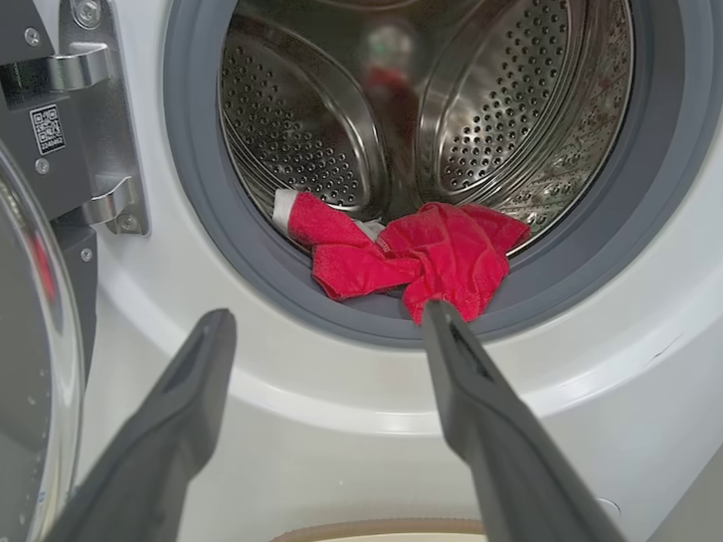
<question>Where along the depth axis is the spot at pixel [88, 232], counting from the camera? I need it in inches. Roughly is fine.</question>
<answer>10 inches</answer>
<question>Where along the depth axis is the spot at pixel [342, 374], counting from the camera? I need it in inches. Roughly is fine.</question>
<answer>15 inches</answer>
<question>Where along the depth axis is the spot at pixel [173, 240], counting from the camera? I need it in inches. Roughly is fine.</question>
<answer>12 inches</answer>
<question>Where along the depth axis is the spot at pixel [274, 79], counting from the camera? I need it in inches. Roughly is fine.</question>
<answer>20 inches</answer>
